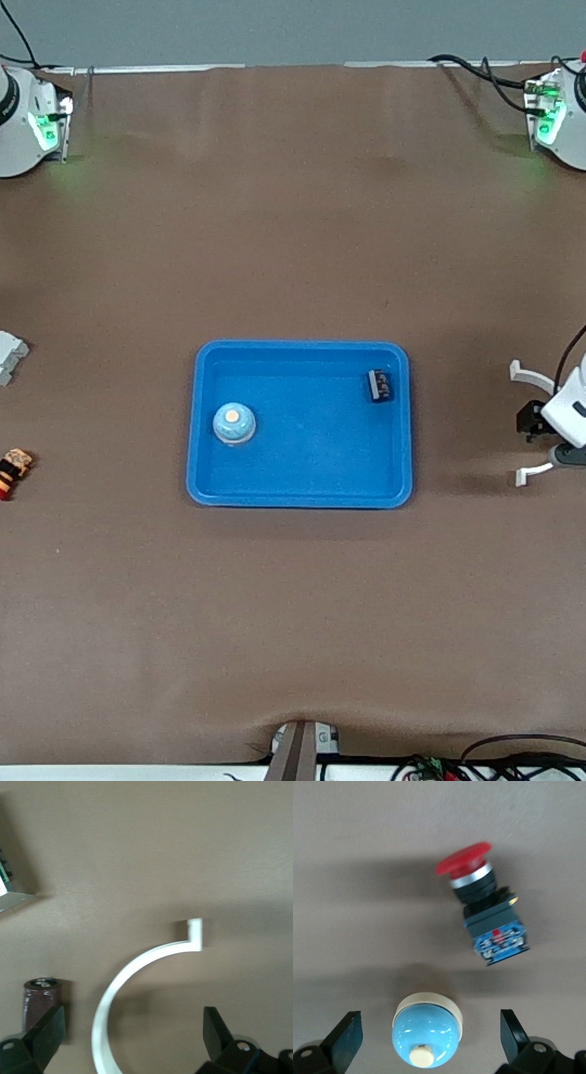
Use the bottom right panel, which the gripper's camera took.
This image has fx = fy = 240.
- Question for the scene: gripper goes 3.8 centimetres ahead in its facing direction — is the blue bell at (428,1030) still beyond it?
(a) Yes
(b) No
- b
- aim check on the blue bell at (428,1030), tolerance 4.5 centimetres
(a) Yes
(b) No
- a
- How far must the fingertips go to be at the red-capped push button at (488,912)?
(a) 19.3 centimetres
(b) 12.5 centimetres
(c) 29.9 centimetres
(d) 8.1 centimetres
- d
